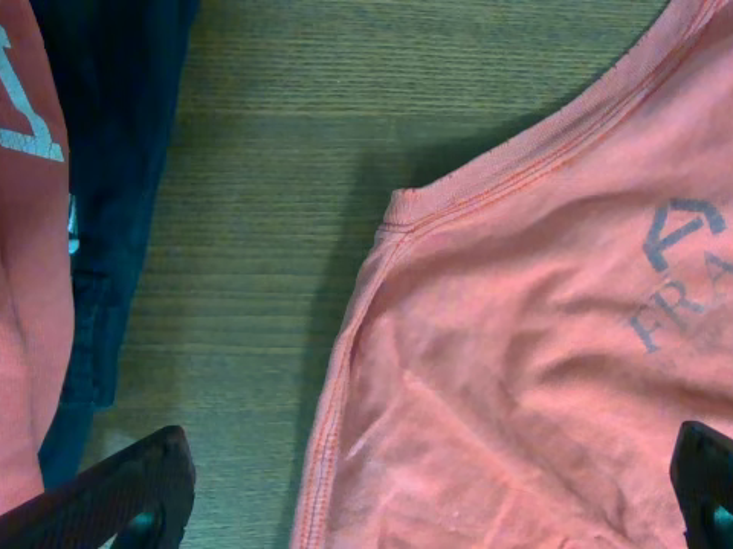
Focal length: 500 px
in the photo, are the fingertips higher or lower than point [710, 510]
The fingertips are higher in the photo.
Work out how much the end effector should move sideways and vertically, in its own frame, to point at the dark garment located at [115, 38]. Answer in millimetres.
It's 112 mm left and 71 mm up.
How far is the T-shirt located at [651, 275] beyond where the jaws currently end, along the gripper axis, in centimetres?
13.8 cm in the pointing direction.
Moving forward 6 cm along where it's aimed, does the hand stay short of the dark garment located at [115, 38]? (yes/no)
yes
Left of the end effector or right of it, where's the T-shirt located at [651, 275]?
My answer: right.
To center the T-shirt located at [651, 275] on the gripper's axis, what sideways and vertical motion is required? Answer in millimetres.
Shift 101 mm right and 30 mm down.
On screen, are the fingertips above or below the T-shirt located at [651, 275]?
The fingertips appear below the T-shirt located at [651, 275] in the photo.
